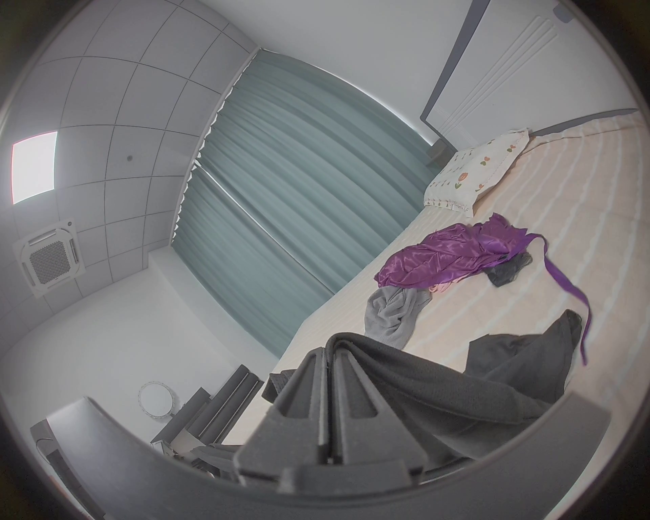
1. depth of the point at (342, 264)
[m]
I'd estimate 1.77 m.
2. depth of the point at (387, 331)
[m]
I'd estimate 0.40 m.
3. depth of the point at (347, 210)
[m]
I'd estimate 1.58 m.
